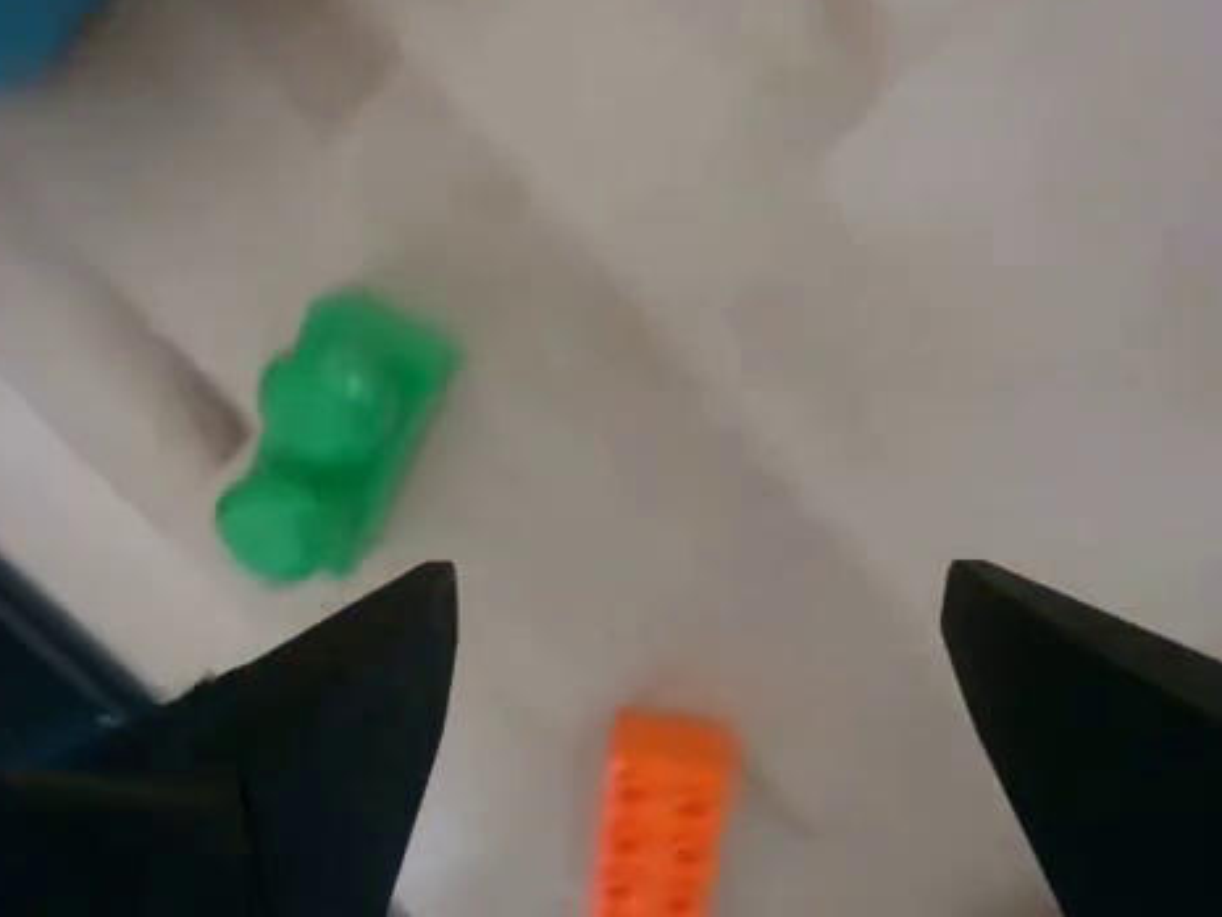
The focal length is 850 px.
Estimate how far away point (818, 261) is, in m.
0.19
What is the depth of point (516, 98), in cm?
18.4
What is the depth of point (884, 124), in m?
0.17
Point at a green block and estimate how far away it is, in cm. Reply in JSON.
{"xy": [335, 432], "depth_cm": 18.6}
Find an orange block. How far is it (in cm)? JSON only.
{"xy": [658, 810], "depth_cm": 23.1}
